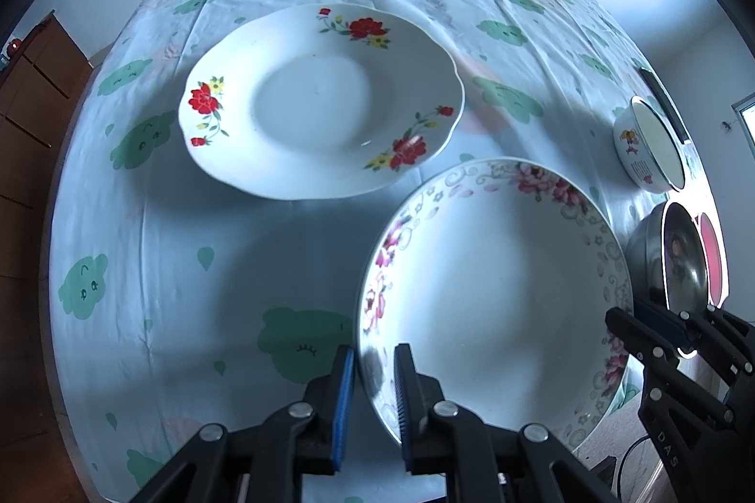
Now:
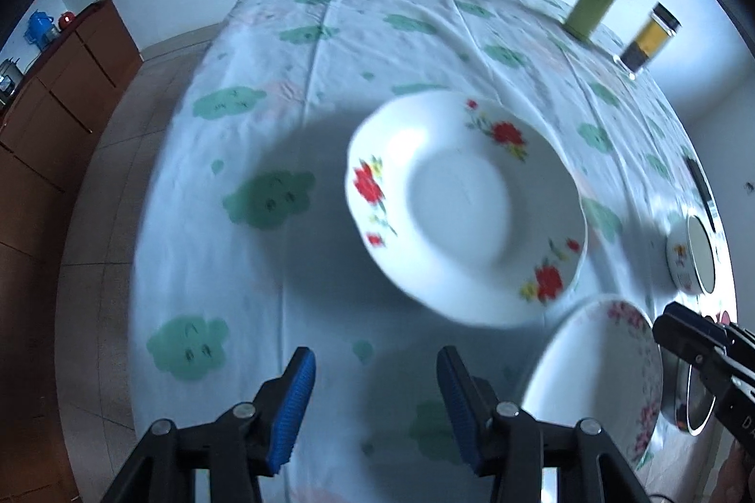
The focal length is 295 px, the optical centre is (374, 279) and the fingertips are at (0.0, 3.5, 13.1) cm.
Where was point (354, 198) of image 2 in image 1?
[186, 113]
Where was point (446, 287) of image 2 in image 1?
[276, 172]
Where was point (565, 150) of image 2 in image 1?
[455, 40]
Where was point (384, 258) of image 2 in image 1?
[203, 156]
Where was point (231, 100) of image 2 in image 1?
[126, 74]
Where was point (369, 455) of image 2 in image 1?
[222, 374]
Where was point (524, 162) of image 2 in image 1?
[387, 48]
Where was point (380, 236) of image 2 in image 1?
[206, 138]
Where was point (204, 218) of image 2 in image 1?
[97, 173]
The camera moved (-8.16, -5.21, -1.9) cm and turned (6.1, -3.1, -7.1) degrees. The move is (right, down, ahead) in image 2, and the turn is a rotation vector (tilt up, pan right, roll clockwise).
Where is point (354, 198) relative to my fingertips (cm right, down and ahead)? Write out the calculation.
Match in image 1: (186, 113)
Lens distortion: too large to triangulate
Depth ≈ 16.4 cm
Right of the camera ≈ -1.2 cm
Down from the camera ≈ -4.7 cm
From the fingertips = (right, down, depth) − fingertips = (-1.2, -4.7, 16.4) − (0.0, 3.5, 13.1) = (-1.2, -8.2, 3.3) cm
Between the fingers? no
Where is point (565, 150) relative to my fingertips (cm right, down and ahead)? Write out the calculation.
Match in image 1: (455, 40)
Lens distortion: too large to triangulate
Depth ≈ 22.7 cm
Right of the camera ≈ 19.0 cm
Down from the camera ≈ -12.8 cm
From the fingertips = (right, down, depth) − fingertips = (19.0, -12.8, 22.7) − (0.0, 3.5, 13.1) = (19.0, -16.3, 9.6) cm
Between the fingers? no
